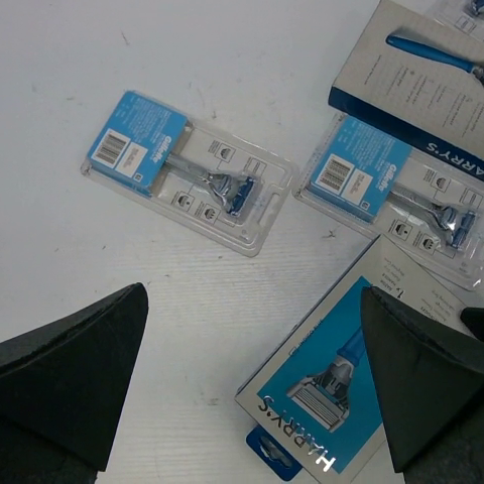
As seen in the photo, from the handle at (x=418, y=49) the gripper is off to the left.
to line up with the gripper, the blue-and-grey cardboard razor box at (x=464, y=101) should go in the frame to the left.
